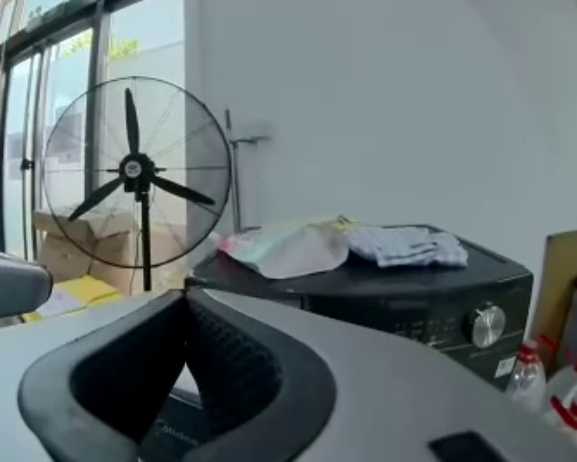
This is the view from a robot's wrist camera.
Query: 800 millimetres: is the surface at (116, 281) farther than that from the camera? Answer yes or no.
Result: Yes
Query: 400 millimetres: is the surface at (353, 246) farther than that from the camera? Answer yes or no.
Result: Yes
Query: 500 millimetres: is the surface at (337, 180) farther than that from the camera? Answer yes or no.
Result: Yes
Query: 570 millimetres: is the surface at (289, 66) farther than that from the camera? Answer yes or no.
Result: Yes
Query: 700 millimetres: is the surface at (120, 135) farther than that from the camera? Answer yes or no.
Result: Yes
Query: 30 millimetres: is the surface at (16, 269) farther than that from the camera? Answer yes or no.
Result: Yes
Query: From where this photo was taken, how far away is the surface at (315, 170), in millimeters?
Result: 1079
